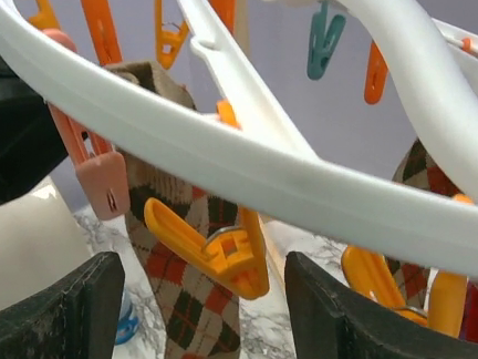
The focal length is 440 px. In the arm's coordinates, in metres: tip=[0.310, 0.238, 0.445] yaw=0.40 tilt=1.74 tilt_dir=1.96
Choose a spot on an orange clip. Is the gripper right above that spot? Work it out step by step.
Orange clip: pixel (230, 257)
Where the gripper would land: (201, 262)
Offset right in the picture ≈ 0.010 m
Offset up in the picture ≈ -0.001 m
Picture right, in the arm's axes = (cos(yaw), sin(yaw)) = (cos(0.40), sin(0.40)) = (0.921, 0.389)
Picture up, in the arm's axes = (-sin(yaw), cos(yaw)) = (-0.389, 0.921)
Move = offset right × picture right + offset up × picture up = 0.010 × (0.921, 0.389) + (-0.001) × (-0.389, 0.921) = (0.010, 0.003) m
Goal = tip + move = (0.310, 0.238) + (0.010, 0.003) = (0.320, 0.241) m
Distance to move = √(0.010² + 0.003²) = 0.010 m
Lined up (within 0.02 m)? 0.010 < 0.02, so yes
